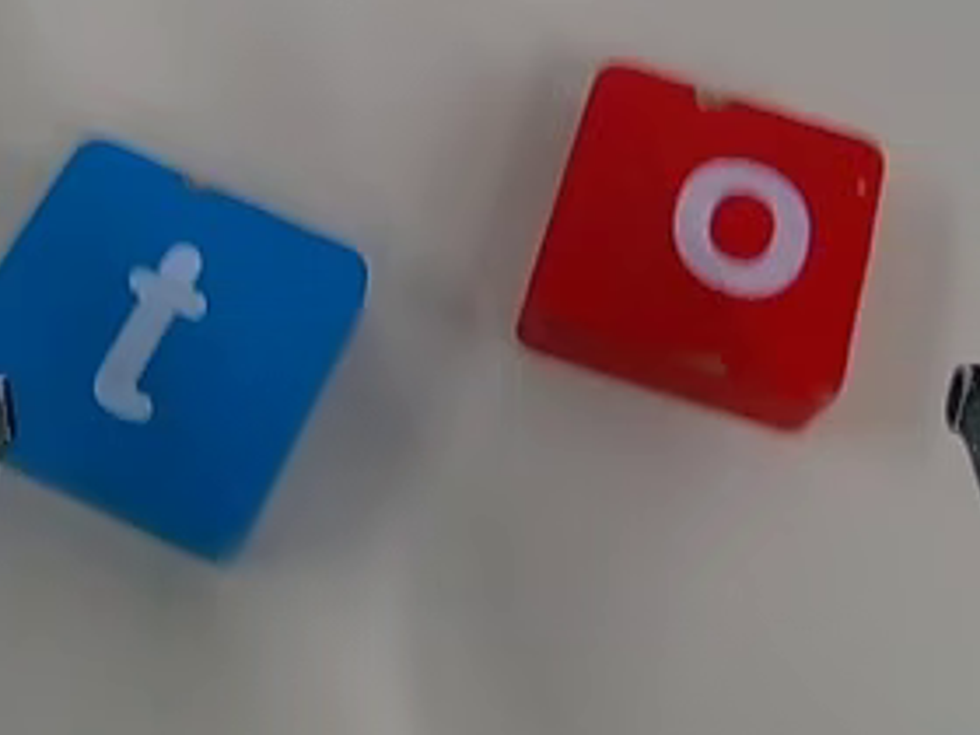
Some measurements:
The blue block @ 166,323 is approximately 3.8 cm in width.
